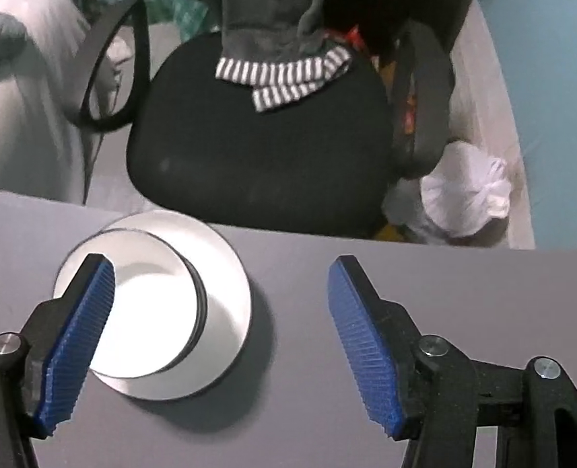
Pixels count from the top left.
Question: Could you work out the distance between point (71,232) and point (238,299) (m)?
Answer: ~0.209m

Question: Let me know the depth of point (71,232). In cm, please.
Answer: ~40.9cm

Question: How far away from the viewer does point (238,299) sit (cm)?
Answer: ~34.8cm

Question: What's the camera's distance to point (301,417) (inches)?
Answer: ~14.4in

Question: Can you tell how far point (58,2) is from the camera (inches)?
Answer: ~35.4in

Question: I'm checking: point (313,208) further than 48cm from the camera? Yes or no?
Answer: yes

